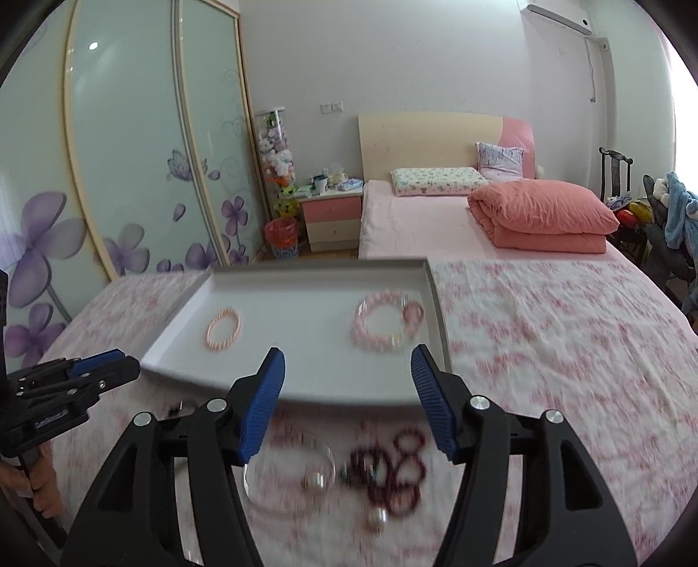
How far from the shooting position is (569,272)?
0.322 metres

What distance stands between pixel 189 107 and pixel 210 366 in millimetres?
1564

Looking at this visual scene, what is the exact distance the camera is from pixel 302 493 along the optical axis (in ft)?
0.479

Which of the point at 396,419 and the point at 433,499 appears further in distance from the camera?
the point at 396,419

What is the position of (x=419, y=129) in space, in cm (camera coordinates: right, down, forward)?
(54.4, -117.9, 177.3)

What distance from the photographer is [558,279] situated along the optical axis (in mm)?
311

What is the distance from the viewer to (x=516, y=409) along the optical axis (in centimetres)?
17.6

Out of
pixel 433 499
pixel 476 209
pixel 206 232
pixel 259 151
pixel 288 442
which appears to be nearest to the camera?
pixel 433 499

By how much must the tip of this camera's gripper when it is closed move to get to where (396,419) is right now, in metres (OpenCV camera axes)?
(0.036, 0.069, 0.058)

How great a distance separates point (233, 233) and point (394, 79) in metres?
1.695

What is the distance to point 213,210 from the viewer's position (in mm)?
1495

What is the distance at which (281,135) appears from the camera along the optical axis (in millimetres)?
1783

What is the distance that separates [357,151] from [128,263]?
1798 mm

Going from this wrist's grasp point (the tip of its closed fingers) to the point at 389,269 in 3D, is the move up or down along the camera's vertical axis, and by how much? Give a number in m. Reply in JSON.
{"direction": "up", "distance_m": 0.054}

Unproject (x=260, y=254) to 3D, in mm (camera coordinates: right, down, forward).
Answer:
(-722, -231, 2117)

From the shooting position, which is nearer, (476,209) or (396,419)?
(396,419)

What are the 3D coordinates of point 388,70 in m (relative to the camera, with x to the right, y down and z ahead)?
(0.306, -1.652, 1.588)

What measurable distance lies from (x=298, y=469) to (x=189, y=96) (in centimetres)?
179.0

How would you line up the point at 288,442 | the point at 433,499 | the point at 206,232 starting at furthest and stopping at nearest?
the point at 206,232, the point at 288,442, the point at 433,499

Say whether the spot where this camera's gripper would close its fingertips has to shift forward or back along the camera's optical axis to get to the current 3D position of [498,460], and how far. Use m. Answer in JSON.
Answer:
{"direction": "back", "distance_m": 0.080}

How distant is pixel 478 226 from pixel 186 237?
1545 millimetres

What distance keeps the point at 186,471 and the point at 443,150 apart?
2.237 metres

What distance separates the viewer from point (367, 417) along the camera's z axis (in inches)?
7.45

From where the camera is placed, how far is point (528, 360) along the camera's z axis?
0.213 metres

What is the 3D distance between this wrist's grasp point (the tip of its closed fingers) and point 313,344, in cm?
15.3

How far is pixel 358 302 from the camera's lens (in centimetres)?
32.3

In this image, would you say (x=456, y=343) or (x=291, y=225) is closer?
(x=456, y=343)
